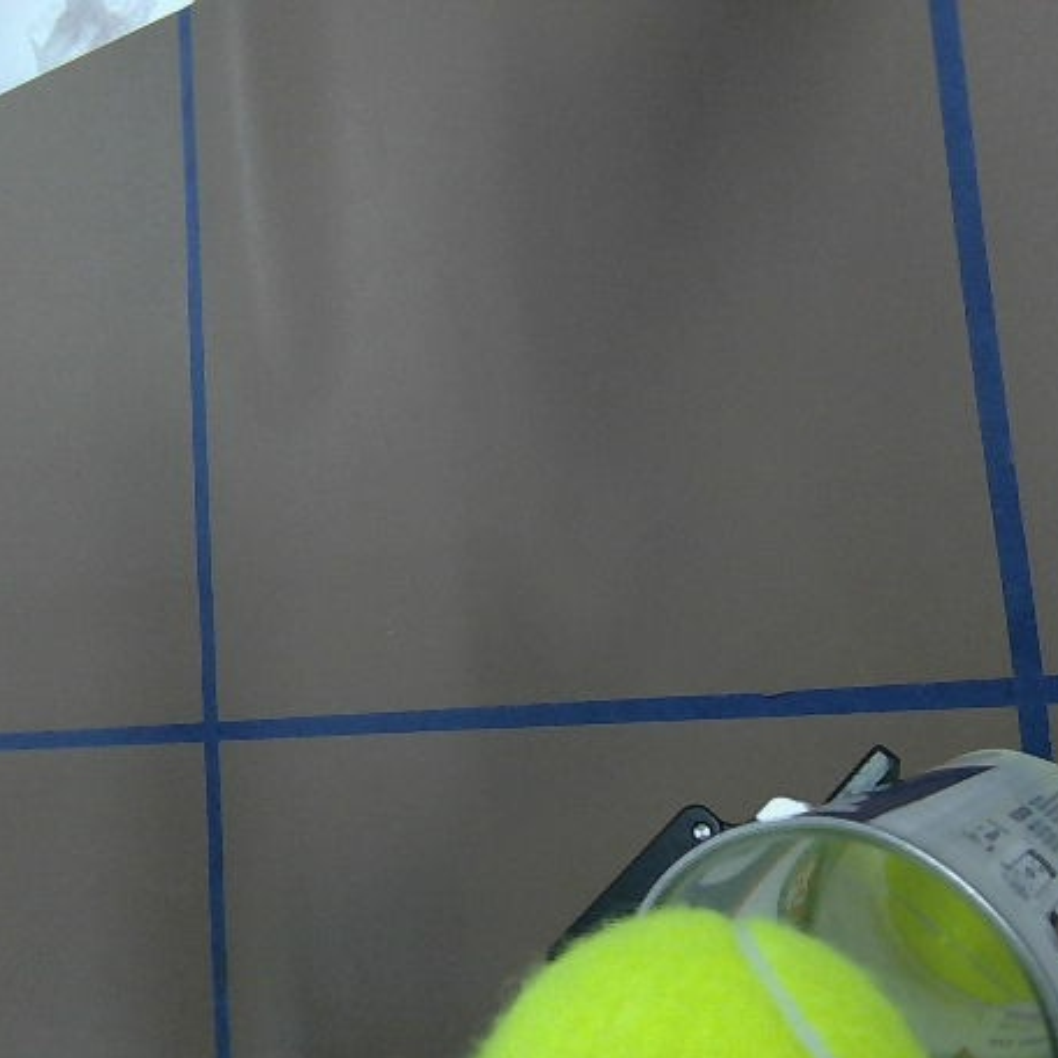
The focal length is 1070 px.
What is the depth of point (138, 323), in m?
0.601
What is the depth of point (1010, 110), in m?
0.393
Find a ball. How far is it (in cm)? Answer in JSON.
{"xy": [701, 1028], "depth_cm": 12.4}
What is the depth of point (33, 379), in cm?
64.0
